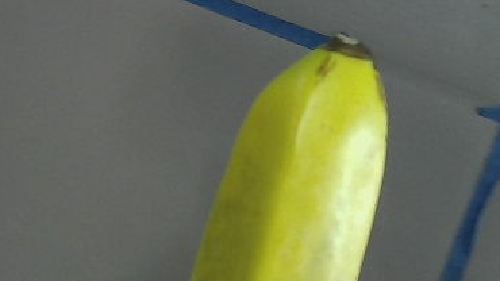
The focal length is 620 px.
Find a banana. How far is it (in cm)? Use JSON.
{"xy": [288, 228], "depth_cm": 13.3}
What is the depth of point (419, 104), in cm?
33.5
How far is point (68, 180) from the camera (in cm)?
35.5
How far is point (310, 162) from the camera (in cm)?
13.5
